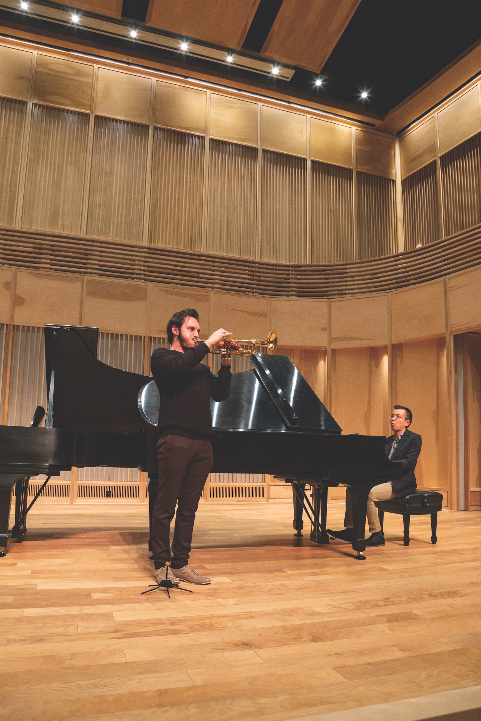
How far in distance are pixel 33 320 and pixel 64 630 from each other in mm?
5395

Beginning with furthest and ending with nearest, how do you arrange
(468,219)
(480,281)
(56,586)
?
(468,219) → (480,281) → (56,586)

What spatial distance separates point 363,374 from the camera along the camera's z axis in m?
7.92

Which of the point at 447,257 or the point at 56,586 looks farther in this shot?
the point at 447,257

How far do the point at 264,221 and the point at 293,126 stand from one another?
1.76m

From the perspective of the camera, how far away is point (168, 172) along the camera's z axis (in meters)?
8.00

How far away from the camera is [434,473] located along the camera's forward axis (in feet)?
23.5

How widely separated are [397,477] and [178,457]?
1.78 m

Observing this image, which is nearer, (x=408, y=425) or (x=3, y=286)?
(x=408, y=425)

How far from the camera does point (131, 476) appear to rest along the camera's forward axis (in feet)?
22.9

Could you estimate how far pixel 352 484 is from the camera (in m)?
3.56

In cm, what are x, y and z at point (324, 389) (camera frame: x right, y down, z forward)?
(126, 44, 794)

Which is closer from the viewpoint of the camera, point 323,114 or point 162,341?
point 162,341

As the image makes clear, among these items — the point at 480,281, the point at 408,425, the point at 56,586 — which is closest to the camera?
the point at 56,586

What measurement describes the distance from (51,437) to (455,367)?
531 centimetres

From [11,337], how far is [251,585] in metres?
5.13

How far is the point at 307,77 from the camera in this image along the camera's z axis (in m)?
8.20

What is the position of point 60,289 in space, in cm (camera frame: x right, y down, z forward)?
(-236, -93, 694)

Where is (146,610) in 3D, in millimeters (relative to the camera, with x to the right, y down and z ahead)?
(-409, 1084, 2291)

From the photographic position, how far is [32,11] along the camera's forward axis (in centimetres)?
695

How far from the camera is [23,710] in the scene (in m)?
1.37

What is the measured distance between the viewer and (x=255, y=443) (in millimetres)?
3396

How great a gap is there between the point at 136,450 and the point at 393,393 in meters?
4.70
